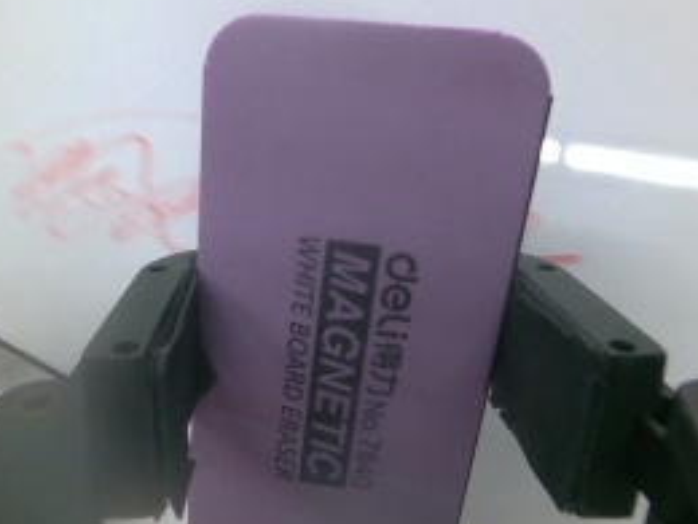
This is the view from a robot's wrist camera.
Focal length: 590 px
Query: Need depth of the spot at (589, 154) from the camera. (in centimetres)
Result: 16.5
Query: Judge whether the spot at (285, 318) lies more than 4 cm away from the camera.
Result: yes
Query: Answer this for the image: the spot at (600, 342) closer to the camera than the spot at (151, 135)?
Result: yes
Query: From the spot at (589, 415), how far is the spot at (693, 1) (centimetres)?
Result: 13.9
Query: Please give distance of the spot at (600, 342) from the spot at (285, 318). (in centimetres)
Result: 4.0
Query: Has the spot at (589, 415) got more than 4.9 cm of space between it and the camera?
Result: yes
Query: Which is further off, the spot at (693, 1) or the spot at (221, 372)?
Result: spot at (693, 1)
Query: What is the distance between the spot at (221, 372) and the spot at (589, 154), measured point to point (centimetres)?
Result: 12.4
